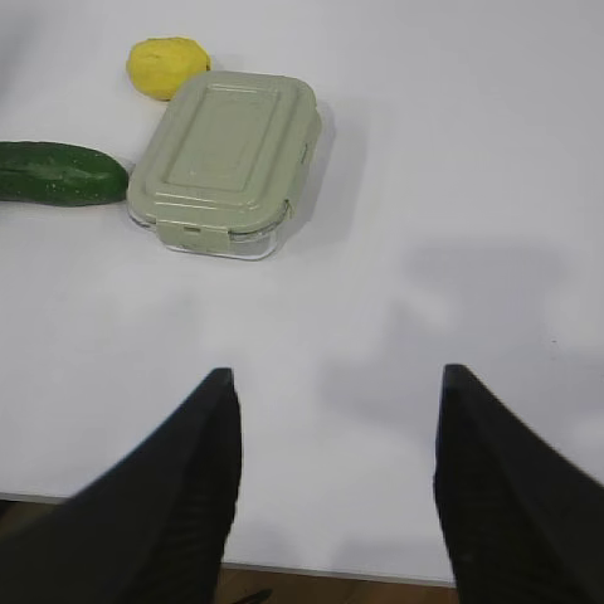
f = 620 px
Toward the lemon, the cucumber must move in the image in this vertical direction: up.
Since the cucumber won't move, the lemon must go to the left in the image to meet it.
